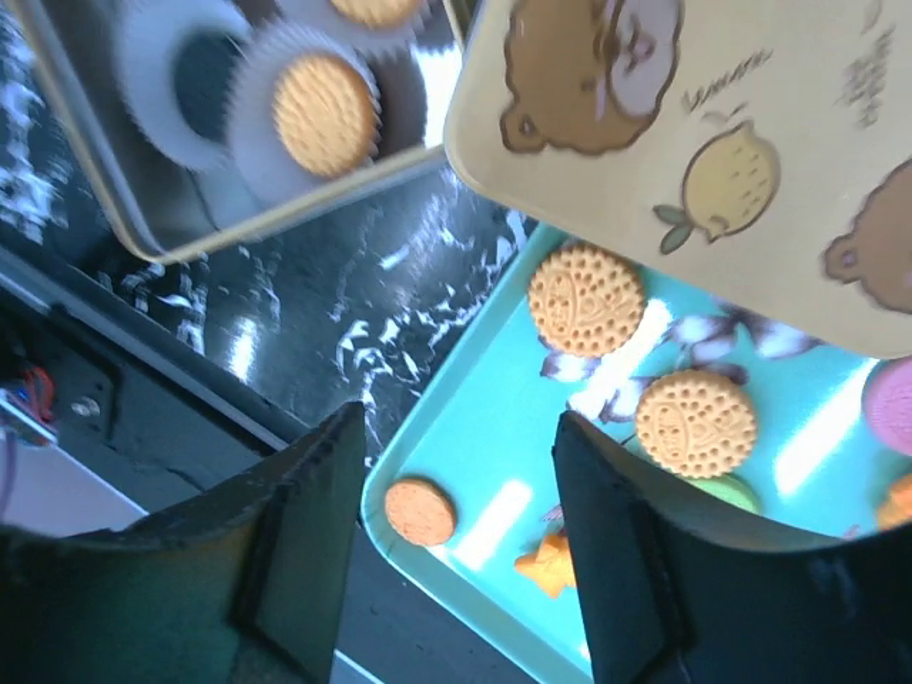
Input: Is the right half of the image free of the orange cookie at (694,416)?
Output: no
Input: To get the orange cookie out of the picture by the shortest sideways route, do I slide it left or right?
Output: right
